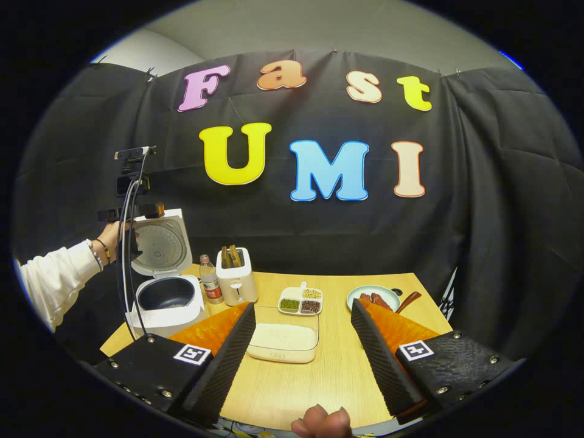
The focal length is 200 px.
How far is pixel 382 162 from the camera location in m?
0.779

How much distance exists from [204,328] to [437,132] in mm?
1163

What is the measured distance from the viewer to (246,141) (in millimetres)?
768

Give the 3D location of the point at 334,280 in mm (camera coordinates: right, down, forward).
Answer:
(185, 306, 812)

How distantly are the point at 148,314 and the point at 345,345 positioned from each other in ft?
1.803

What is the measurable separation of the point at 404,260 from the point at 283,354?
0.790m

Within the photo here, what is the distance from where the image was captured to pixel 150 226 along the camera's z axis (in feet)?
1.500

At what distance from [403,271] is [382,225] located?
1.051ft

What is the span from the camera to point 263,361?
0.391 metres

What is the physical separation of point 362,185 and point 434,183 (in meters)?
0.392

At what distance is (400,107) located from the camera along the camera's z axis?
702mm

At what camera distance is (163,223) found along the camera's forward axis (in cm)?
47.5

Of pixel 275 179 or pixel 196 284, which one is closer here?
pixel 196 284

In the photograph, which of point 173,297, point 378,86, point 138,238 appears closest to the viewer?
point 138,238

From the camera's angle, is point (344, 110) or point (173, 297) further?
point (344, 110)

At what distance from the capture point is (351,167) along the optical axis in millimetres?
799

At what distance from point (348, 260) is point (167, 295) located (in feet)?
2.649

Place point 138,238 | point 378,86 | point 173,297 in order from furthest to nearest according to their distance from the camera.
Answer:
point 378,86 > point 173,297 > point 138,238

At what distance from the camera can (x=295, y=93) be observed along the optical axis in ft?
2.328

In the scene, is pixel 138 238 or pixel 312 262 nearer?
pixel 138 238

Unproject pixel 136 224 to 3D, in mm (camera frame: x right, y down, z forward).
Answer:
(-445, 13, 426)

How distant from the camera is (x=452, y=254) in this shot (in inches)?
29.48

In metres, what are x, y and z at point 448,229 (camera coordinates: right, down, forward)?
(0.789, 0.052, 0.754)
